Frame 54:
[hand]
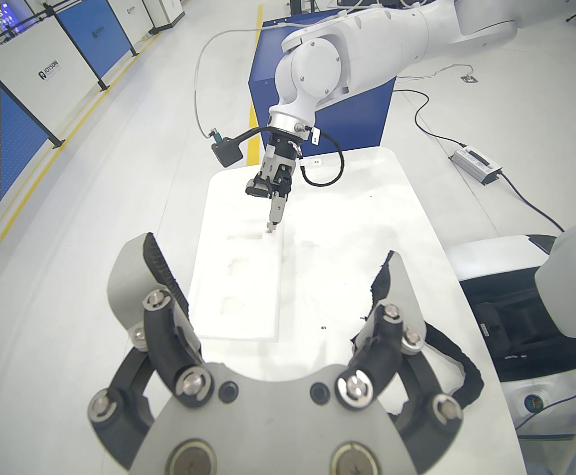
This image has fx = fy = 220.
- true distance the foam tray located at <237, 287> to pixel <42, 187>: 2.95 m
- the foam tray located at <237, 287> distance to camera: 0.48 m
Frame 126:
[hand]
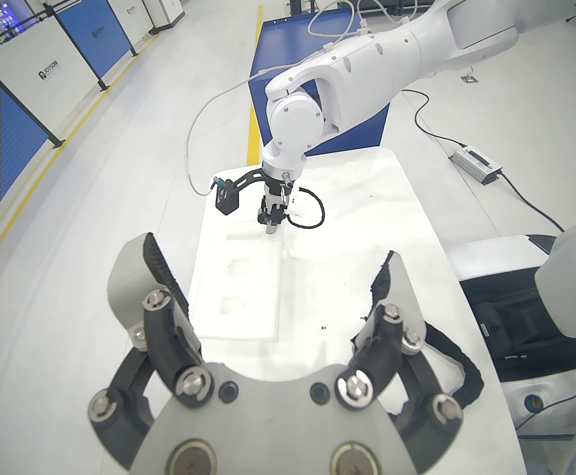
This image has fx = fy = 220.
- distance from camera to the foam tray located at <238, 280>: 0.49 m
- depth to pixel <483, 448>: 0.29 m
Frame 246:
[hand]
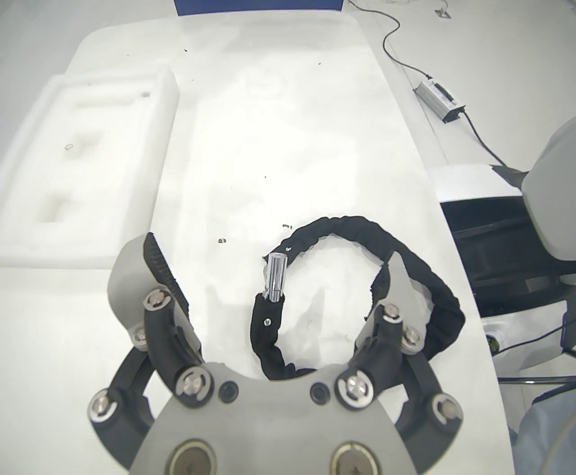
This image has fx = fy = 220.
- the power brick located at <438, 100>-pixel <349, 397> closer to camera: Pixel <349, 397>
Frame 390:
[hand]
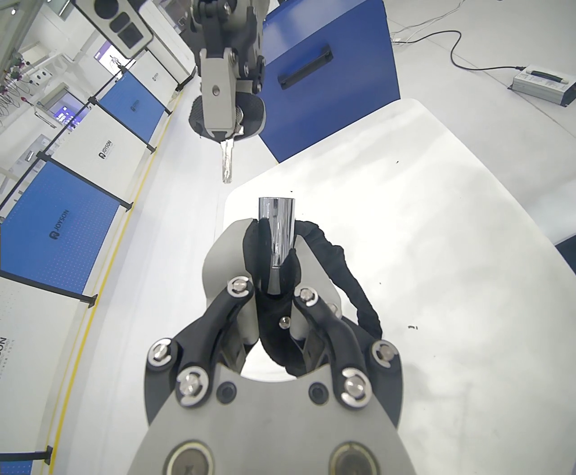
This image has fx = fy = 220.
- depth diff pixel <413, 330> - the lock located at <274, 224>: 0.19 m
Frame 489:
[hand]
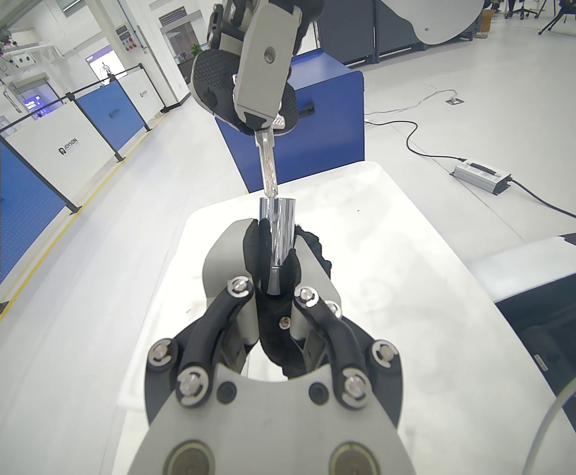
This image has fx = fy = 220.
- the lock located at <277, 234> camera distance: 0.11 m
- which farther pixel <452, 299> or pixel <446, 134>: Pixel <446, 134>
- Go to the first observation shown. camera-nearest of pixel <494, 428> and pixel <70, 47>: Pixel <494, 428>
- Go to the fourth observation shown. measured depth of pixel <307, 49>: 0.49 m
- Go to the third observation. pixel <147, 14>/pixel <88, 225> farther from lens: Pixel <147, 14>
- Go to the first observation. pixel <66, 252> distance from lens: 1.55 m
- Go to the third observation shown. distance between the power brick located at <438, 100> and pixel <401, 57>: 0.50 m
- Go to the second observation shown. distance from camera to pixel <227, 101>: 2.25 m
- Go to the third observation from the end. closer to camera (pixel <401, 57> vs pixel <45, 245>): Pixel <45, 245>
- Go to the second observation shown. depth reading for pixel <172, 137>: 2.07 m
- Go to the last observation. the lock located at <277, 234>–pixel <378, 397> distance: 0.08 m
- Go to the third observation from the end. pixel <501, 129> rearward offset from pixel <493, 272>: 0.62 m
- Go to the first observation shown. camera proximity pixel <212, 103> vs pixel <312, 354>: Pixel <312, 354>
